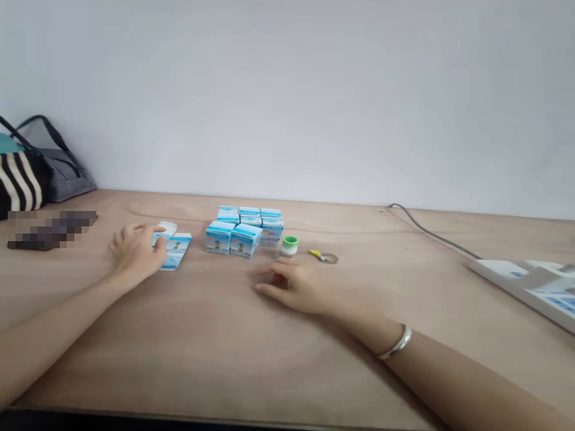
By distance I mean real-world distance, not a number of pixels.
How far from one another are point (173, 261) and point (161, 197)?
37.7 cm

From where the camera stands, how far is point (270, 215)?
0.45 meters

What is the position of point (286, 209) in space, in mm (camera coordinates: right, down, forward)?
(-6, -26, 670)

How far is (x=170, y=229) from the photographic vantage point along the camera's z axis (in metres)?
0.42

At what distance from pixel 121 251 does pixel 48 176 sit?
42.3cm

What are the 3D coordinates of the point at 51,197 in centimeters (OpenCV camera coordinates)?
(-62.4, -6.4, 40.7)

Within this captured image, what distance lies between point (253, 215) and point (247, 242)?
0.10 metres

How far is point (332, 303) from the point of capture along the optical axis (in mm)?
274

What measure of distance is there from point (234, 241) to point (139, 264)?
167mm

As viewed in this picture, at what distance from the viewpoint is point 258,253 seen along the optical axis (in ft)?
1.37

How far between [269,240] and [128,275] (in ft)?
0.88

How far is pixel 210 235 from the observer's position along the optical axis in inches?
13.91

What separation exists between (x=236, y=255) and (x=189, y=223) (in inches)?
6.60

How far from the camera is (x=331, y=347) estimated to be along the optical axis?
27.6cm

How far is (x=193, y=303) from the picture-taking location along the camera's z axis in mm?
273

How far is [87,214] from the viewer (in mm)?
393

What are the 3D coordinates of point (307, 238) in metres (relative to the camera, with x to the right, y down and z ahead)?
(0.041, 0.071, 0.501)

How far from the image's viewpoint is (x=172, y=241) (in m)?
0.38
